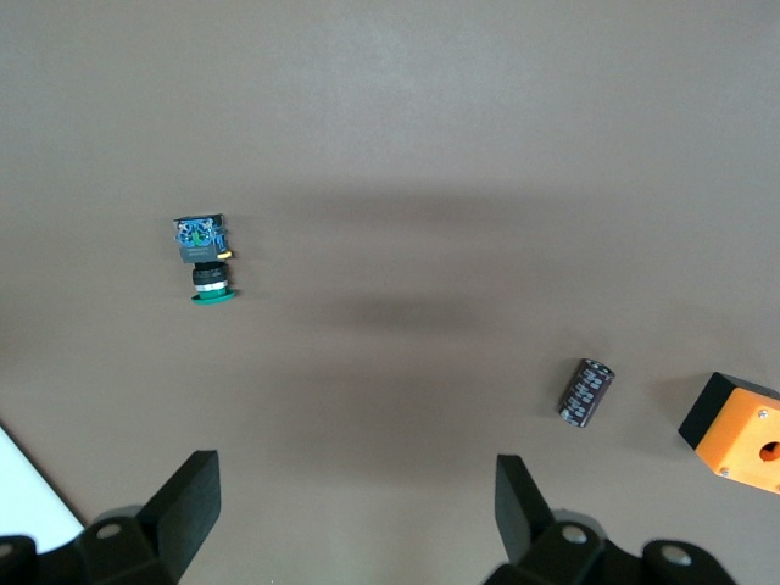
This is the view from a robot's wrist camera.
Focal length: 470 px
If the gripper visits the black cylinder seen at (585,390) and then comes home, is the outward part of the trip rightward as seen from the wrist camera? Yes
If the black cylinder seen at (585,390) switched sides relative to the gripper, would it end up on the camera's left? Yes
